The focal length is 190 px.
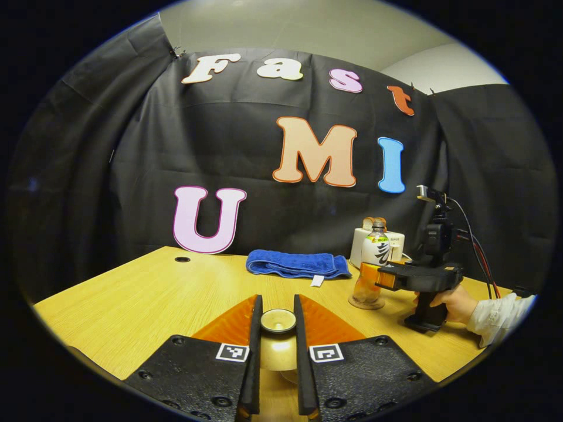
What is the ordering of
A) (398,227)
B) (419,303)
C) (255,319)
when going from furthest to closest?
(398,227), (419,303), (255,319)

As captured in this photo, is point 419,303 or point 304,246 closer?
point 419,303

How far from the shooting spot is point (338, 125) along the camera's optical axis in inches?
29.32

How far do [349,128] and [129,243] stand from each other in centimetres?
113.9

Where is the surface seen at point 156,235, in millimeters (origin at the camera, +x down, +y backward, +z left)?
(121, -696, 552)

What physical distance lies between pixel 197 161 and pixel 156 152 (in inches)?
8.88

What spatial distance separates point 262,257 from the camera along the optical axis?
59.7 cm

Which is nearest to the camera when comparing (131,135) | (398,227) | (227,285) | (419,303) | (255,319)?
(255,319)

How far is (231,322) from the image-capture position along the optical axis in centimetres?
10.2

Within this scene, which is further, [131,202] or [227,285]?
[131,202]

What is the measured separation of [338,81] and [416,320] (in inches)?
45.83

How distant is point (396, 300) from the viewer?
36.0 centimetres

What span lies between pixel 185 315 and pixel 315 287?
0.34 metres

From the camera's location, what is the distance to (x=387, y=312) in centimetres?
30.6

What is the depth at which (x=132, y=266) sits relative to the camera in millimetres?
400

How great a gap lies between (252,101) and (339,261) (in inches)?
34.04

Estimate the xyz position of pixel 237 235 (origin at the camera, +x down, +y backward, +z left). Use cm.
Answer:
(11.6, -76.6, 18.3)

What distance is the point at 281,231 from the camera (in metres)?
0.78

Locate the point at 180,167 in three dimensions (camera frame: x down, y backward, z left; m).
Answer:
(-0.225, -0.740, 0.452)

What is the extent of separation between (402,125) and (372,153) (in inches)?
13.71

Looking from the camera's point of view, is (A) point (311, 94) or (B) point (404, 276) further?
(A) point (311, 94)

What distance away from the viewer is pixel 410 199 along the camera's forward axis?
2.659ft

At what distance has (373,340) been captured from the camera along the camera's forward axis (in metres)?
0.07
